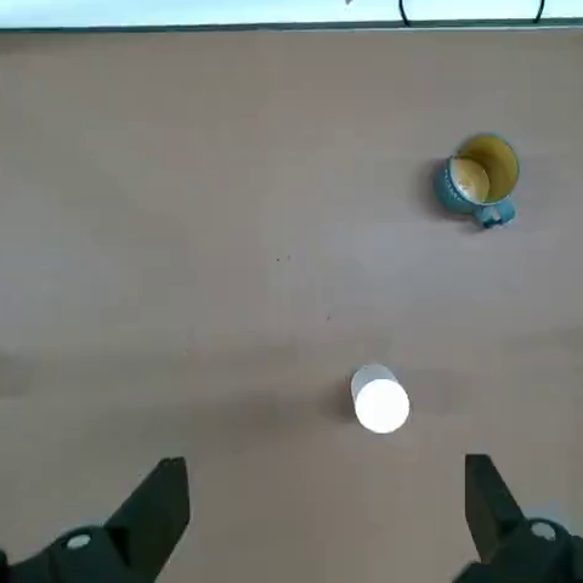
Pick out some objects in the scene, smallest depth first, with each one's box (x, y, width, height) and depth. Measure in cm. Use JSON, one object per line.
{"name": "white cylinder", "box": [351, 363, 60, 71], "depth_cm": 49.1}
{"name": "blue mug", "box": [435, 134, 84, 94], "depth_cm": 61.1}

